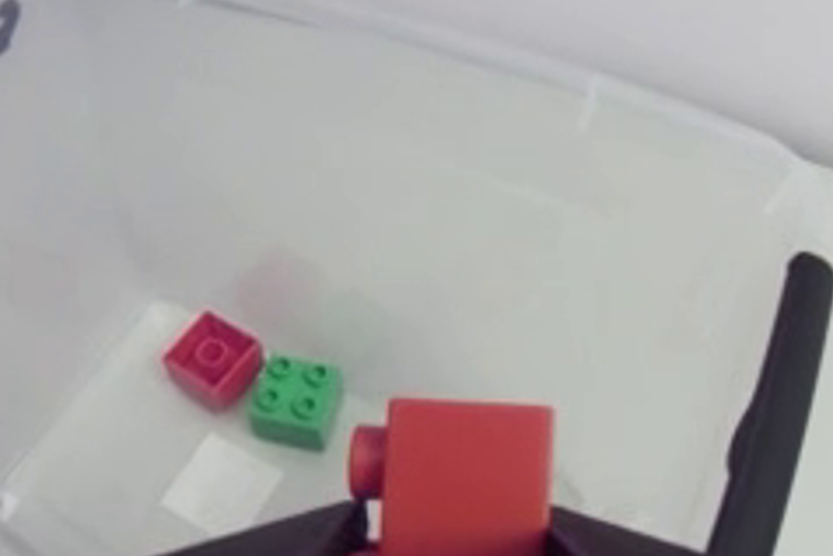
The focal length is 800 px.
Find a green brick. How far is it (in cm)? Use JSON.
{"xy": [299, 386], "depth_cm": 32.4}
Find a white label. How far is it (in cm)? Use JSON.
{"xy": [222, 487], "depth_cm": 31.8}
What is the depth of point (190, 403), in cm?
34.2
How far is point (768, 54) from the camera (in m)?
0.437
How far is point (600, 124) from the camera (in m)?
0.212
